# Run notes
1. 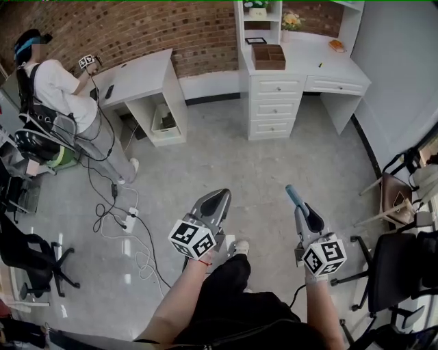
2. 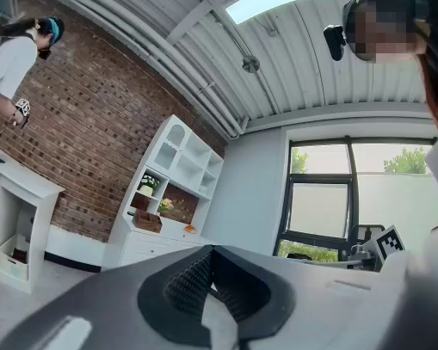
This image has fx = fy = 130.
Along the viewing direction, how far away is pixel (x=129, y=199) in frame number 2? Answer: approximately 1.00 m
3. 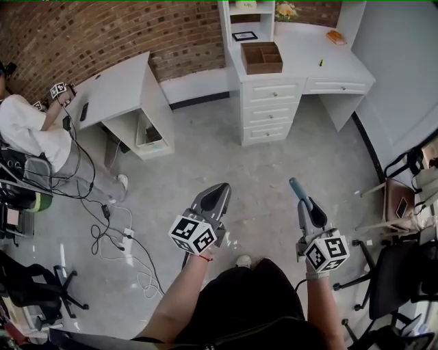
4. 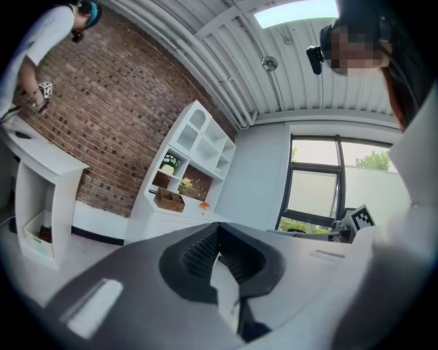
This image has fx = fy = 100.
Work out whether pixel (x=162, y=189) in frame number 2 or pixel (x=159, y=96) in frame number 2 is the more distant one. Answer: pixel (x=159, y=96) in frame number 2
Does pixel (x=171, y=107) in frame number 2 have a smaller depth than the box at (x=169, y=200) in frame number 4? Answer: no
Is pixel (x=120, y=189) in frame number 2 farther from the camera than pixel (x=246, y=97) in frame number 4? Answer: no
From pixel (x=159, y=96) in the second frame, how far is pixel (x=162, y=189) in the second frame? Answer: approximately 1.27 m
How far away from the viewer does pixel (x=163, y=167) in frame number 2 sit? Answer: approximately 1.25 m
